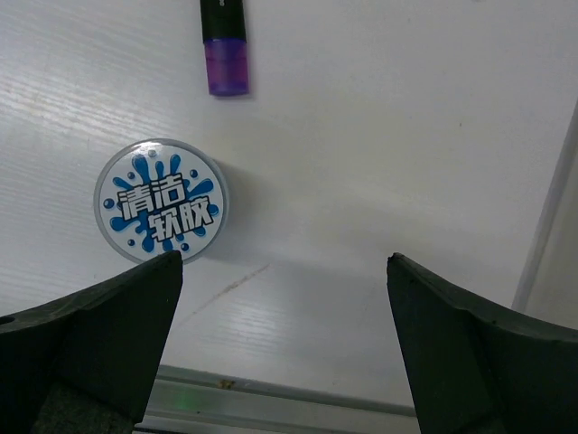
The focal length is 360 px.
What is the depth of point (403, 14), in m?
0.255
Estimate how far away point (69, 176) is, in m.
0.226
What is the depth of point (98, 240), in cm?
23.3
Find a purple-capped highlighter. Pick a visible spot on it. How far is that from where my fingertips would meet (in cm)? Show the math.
Where the fingertips would meet: pixel (282, 260), depth ≈ 14.9 cm
Purple-capped highlighter: pixel (221, 15), depth ≈ 22.0 cm
Forward = object depth − fingertip depth = 22.0 − 14.9 = 7.1 cm
Right of the fingertips ≈ -4.1 cm
Down from the fingertips ≈ -14.3 cm
Straight-line distance = √(forward² + right² + down²) = √(7.1² + (-4.1)² + (-14.3)²) = 16.5 cm
